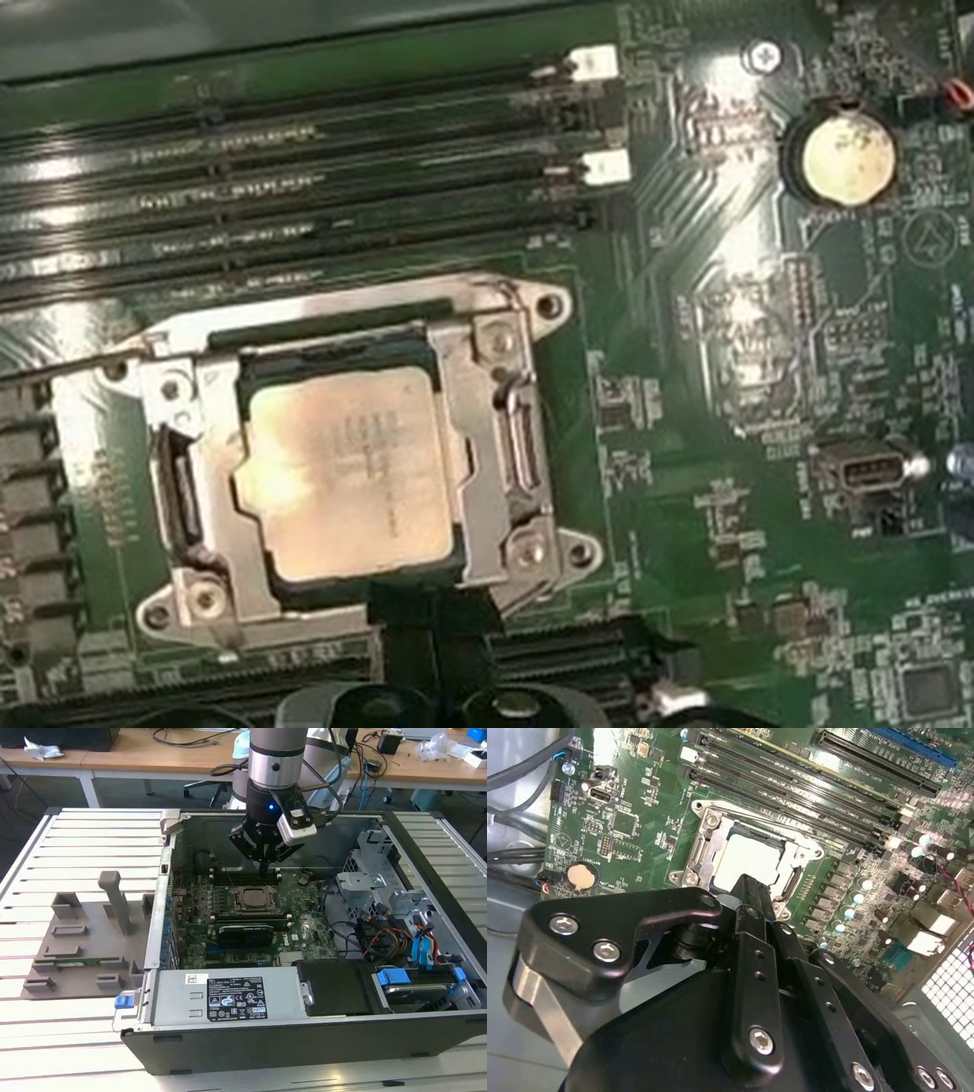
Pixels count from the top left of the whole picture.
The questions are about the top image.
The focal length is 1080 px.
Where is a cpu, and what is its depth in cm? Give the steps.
Pixel: (346, 471)
Edge pixels: (231, 490), (444, 459)
Span in the image = sqrt((444 - 231)^2 + (490 - 459)^2) = 215 px
True span: about 4.6 cm
Depth = focal length * true span / span in the image = 1080 * 4.6 / 215 = 23.1 cm
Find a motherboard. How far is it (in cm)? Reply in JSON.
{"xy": [749, 262], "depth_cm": 23.7}
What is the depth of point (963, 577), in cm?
24.3
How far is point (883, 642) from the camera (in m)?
0.244
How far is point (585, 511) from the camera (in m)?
0.240
